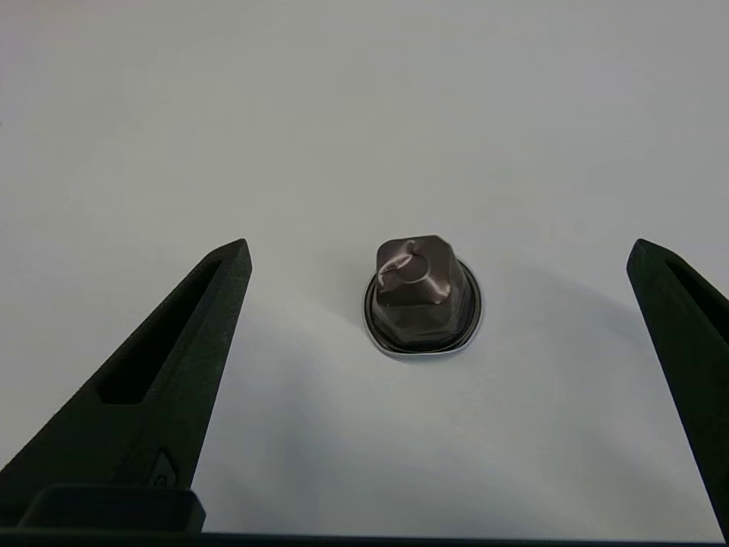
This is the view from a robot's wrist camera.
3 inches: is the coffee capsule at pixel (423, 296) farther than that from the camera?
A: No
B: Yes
B: Yes
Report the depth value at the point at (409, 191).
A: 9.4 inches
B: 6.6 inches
B: 6.6 inches
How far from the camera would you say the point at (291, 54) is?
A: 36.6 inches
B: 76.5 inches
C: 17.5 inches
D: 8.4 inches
D: 8.4 inches
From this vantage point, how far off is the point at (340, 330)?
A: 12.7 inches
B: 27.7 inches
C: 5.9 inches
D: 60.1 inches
C: 5.9 inches
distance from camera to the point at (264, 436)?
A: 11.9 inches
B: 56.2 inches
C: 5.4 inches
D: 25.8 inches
C: 5.4 inches
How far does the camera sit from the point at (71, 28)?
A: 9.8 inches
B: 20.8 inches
A: 9.8 inches
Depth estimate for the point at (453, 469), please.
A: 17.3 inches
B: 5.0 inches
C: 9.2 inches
B: 5.0 inches
